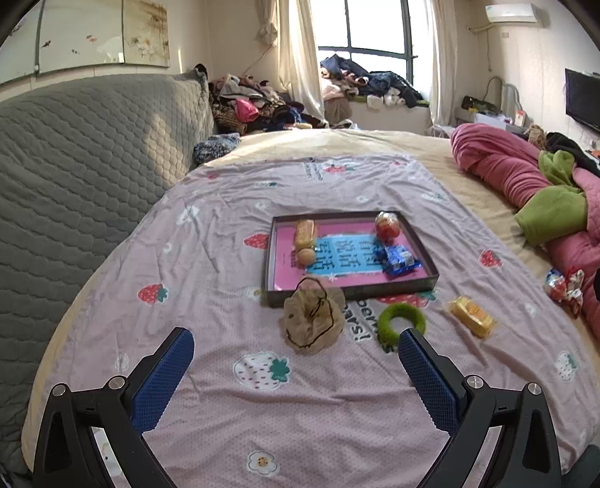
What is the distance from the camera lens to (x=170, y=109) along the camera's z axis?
984 mm

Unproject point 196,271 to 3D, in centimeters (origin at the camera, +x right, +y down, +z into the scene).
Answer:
(-20.9, 5.4, 46.1)

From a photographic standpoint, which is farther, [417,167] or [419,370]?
[417,167]

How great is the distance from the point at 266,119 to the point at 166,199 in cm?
133.0

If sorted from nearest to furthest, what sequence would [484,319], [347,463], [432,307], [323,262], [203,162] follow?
[347,463] < [484,319] < [432,307] < [323,262] < [203,162]

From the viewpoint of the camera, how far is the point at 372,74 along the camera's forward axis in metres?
2.467

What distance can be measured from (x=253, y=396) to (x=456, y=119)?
3.573 m

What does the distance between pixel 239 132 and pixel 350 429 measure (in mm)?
1840

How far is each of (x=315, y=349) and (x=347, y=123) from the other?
8.090 feet

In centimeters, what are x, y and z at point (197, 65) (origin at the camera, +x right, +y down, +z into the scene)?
(-87.8, -157.5, 157.9)

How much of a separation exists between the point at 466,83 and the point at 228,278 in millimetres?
3625

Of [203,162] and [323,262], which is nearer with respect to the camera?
[323,262]

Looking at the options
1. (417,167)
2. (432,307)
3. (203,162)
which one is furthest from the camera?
(203,162)

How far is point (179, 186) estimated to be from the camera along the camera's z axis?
2.694 ft

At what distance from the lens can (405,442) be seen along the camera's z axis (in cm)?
18.6

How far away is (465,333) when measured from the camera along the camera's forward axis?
0.937 ft

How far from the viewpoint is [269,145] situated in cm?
130.3

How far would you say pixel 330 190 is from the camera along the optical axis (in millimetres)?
699

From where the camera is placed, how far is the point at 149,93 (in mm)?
812

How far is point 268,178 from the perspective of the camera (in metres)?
0.807

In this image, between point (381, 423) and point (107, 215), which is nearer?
point (381, 423)

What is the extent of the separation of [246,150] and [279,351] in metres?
1.195

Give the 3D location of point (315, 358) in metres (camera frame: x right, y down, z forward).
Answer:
(0.022, 0.154, 0.306)
